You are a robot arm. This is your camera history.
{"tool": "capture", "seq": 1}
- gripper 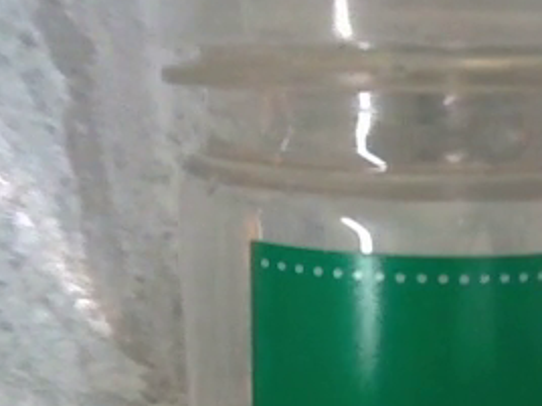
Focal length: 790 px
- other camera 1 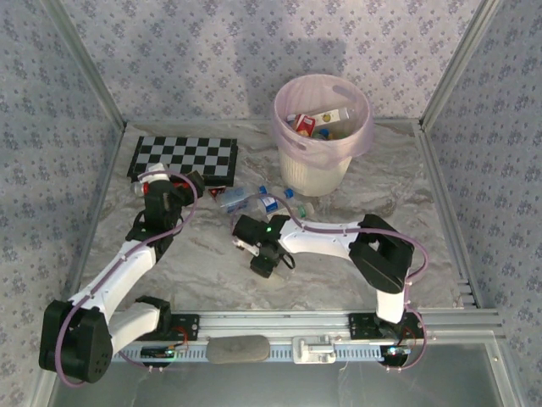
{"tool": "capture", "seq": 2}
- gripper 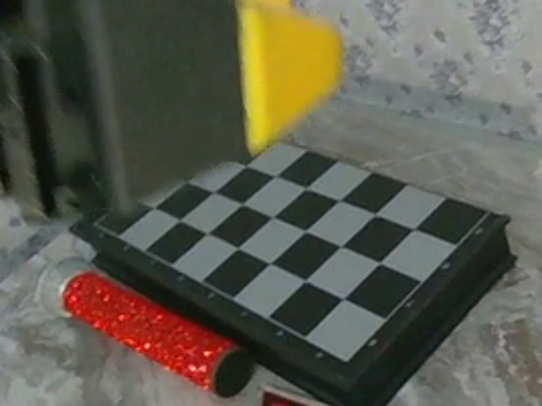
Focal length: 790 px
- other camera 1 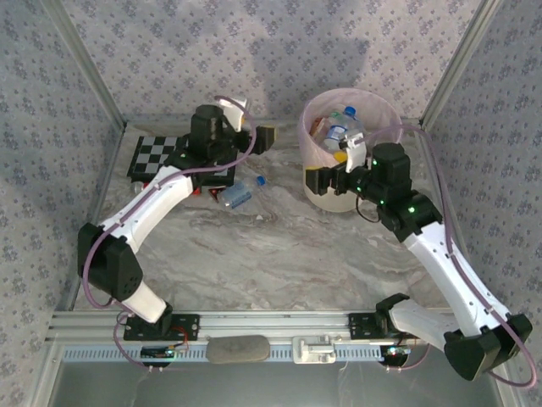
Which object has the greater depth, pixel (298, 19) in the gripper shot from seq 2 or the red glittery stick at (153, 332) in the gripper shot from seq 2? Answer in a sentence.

That's the red glittery stick at (153, 332) in the gripper shot from seq 2.

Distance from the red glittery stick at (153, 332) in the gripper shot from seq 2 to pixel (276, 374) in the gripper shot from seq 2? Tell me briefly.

Looks like 10 cm.

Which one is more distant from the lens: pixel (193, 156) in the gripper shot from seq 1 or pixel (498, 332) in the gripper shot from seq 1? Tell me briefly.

Looks like pixel (193, 156) in the gripper shot from seq 1.

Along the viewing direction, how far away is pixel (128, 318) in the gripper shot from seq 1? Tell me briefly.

Roughly 10 cm from the viewpoint.

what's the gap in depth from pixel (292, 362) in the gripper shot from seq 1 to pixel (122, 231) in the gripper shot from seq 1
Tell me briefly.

Around 4 cm, I think.

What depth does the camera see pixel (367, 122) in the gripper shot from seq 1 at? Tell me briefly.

Somewhere near 7 cm.

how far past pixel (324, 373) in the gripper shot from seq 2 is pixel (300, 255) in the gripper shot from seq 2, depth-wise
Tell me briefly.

Something like 10 cm.

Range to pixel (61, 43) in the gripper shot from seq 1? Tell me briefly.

10 cm or so.

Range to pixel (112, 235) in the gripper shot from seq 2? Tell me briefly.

71 cm or so.

